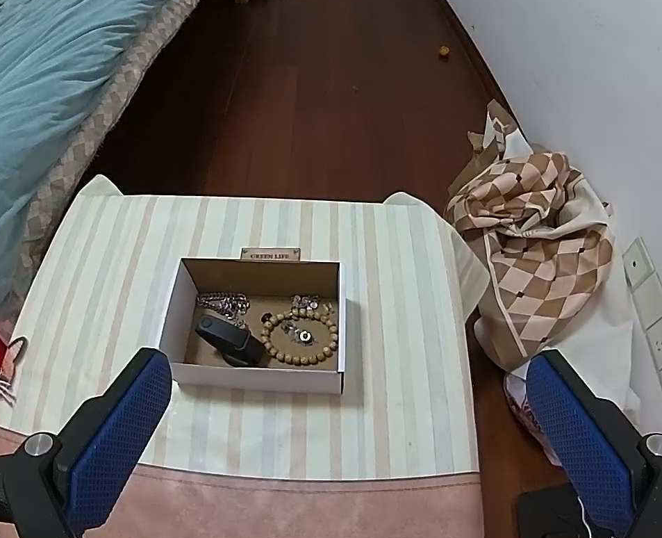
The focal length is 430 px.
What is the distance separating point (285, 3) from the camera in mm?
1979

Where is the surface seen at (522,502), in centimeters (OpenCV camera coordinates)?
(37.3, 47.6, 70.5)

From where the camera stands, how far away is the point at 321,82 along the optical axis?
1513 mm

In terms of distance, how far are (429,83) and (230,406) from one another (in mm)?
1466

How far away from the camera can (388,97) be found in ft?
4.758

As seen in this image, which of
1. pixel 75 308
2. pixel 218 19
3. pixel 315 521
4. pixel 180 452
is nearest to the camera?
pixel 315 521

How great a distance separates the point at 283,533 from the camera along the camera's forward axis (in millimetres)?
351

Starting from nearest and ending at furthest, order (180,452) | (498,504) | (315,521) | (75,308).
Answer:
(315,521), (180,452), (75,308), (498,504)

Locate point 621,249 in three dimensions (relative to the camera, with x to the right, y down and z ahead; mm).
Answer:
(616, -29, 762)

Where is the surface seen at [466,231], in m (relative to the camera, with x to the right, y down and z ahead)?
(0.279, -0.074, 0.854)

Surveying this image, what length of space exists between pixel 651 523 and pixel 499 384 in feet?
2.963

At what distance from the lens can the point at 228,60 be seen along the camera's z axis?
1623 mm

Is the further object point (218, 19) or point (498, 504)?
point (218, 19)

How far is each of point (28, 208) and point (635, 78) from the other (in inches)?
44.79

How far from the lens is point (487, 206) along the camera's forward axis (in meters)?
0.831

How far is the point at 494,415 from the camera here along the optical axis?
0.830m

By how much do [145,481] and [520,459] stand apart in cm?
72.4

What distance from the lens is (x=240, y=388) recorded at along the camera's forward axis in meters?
0.434

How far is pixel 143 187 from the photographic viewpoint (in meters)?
1.213

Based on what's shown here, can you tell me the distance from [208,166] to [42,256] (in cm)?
72.0

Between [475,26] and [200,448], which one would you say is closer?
[200,448]

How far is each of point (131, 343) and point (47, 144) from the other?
38.2 centimetres

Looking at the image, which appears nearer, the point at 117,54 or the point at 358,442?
the point at 358,442
